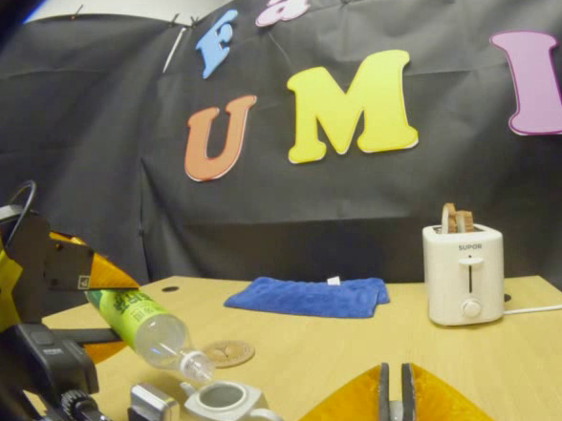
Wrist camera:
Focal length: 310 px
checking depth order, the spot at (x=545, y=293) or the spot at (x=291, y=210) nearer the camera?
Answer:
The spot at (x=545, y=293)
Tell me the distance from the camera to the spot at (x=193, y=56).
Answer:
119.3 centimeters
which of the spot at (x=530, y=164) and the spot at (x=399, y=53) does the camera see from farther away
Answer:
The spot at (x=399, y=53)
